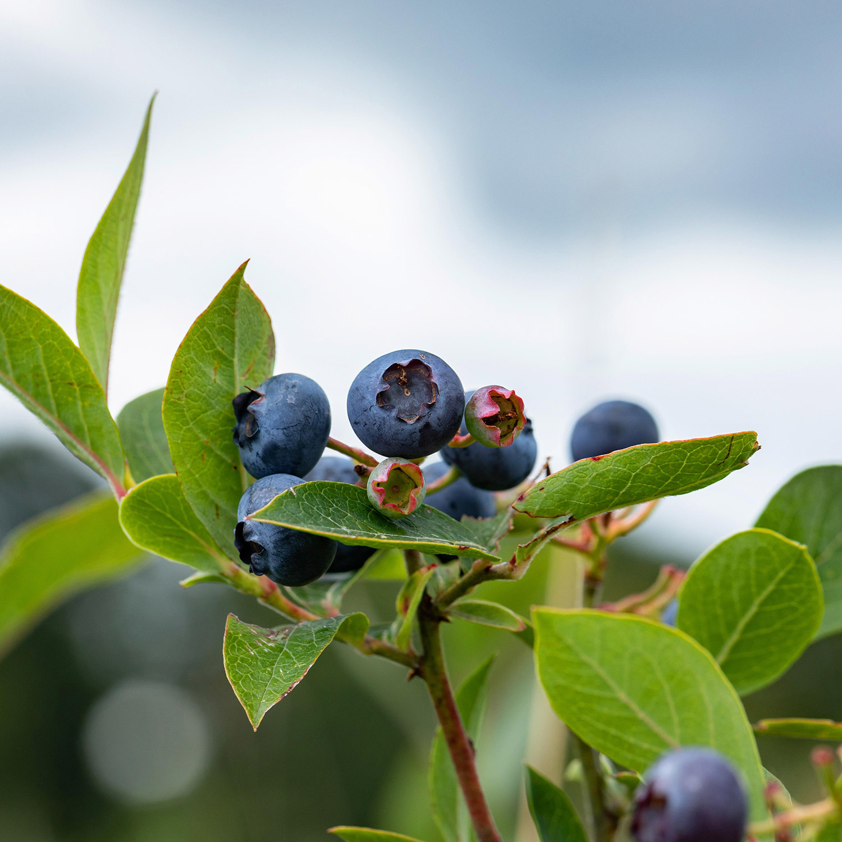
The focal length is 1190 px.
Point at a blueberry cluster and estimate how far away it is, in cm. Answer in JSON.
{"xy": [392, 430], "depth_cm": 14.5}
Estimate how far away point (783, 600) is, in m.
0.159
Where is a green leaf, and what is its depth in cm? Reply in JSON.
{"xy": [109, 264], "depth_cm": 16.9}
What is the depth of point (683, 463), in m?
0.133
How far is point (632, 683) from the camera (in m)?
0.122
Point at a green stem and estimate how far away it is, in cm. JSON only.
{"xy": [306, 616], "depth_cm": 16.2}
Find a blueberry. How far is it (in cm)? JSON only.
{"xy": [406, 404], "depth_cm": 14.5}
